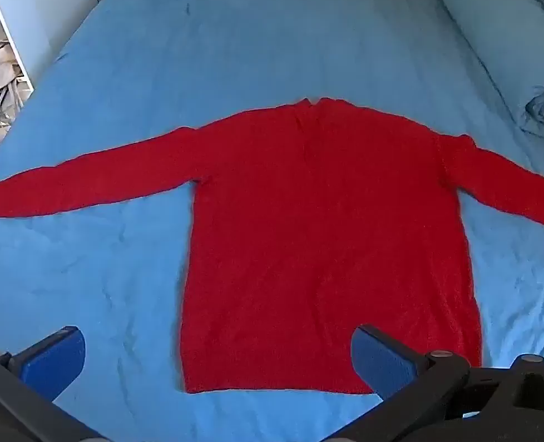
Q: distance from camera to point (x=409, y=288)?
A: 0.598 m
Q: Do you think point (x=462, y=270) or point (x=236, y=383) is closer to the camera?
A: point (x=236, y=383)
Q: What is the depth value of point (x=419, y=221)?
A: 0.668 m
Q: Looking at this photo, is point (x=54, y=158) or point (x=14, y=247) farther from where the picture was taken?
A: point (x=54, y=158)
Q: How much distance separates the camera from point (x=80, y=106)?
A: 0.821 m
Q: Based on this photo, what's the distance between point (x=236, y=383) and point (x=419, y=221)?
A: 0.395 m
Q: Give me the direct distance from point (x=409, y=288) to point (x=80, y=106).
A: 0.753 m
